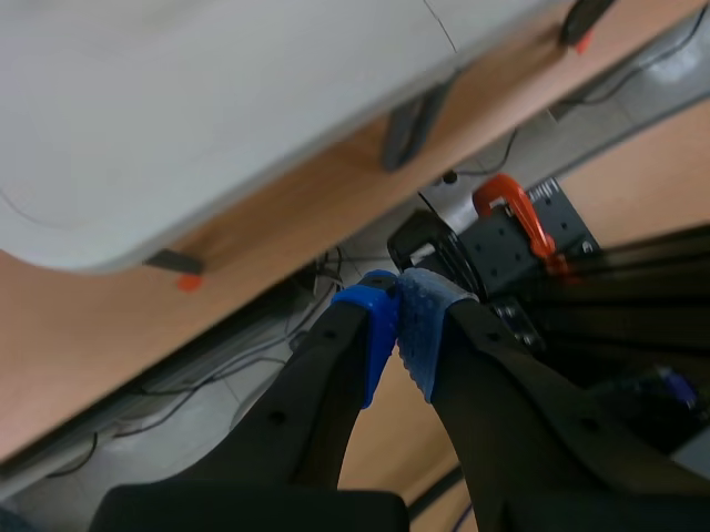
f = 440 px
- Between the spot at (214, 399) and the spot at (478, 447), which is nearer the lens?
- The spot at (478, 447)
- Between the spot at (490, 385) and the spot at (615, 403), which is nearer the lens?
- The spot at (490, 385)
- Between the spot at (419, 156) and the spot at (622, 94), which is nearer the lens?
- The spot at (419, 156)
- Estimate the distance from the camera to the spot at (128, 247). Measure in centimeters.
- 23.0 cm
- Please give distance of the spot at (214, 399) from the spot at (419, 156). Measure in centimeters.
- 92.1 cm
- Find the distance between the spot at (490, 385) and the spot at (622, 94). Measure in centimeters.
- 140.8 cm
